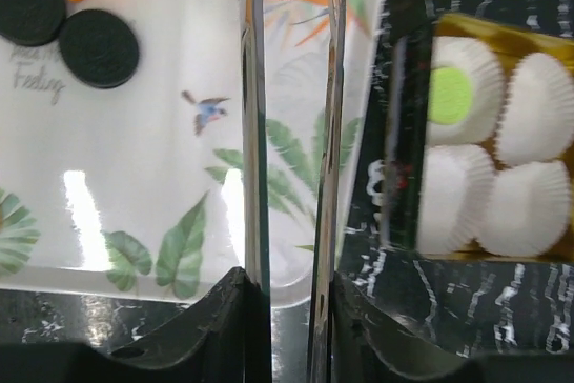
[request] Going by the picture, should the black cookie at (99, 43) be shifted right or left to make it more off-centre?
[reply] left
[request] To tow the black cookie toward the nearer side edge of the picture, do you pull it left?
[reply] yes
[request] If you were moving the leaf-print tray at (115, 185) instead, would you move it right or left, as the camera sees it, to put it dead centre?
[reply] right
